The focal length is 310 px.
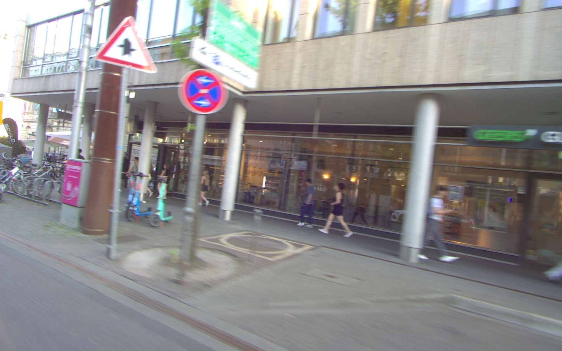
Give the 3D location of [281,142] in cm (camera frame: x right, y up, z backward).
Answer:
(3, 161, -1571)

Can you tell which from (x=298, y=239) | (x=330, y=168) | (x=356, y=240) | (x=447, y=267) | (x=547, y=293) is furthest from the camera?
(x=330, y=168)

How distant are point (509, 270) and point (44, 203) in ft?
42.0

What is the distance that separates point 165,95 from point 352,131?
6.73 meters

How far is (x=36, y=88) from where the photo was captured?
1392 centimetres

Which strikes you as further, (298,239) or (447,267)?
(298,239)

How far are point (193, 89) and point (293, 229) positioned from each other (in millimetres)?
6419

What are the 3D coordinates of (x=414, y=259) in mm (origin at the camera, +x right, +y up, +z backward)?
(3073, -1873, -6980)

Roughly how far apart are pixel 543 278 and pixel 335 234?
17.3 ft

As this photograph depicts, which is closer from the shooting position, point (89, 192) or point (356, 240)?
point (89, 192)

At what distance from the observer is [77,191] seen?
659 cm

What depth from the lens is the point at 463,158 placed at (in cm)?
953

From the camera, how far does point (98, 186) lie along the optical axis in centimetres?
620

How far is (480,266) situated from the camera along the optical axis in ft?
25.5

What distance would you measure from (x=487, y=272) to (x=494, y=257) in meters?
2.40

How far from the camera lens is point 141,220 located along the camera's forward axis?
8.42 m

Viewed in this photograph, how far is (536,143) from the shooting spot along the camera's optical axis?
242 inches

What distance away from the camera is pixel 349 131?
37.2ft

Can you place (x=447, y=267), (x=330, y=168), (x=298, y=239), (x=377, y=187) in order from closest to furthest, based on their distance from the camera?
(x=447, y=267)
(x=298, y=239)
(x=377, y=187)
(x=330, y=168)

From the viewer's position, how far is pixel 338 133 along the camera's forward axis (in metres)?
11.6

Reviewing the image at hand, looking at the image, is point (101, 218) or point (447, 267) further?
point (447, 267)

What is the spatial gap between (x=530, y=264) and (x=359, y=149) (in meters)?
7.72

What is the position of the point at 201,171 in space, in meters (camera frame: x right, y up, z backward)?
(-1.29, 0.05, -5.02)
